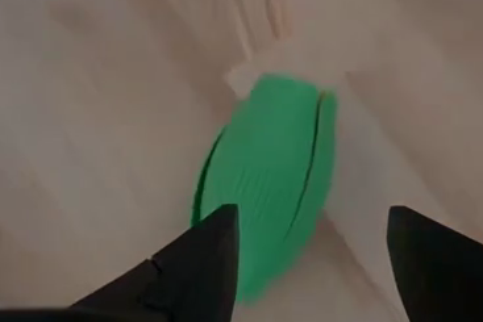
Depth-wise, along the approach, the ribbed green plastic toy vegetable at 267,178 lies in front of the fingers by 4.7 centimetres.
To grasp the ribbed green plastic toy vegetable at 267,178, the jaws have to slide left.
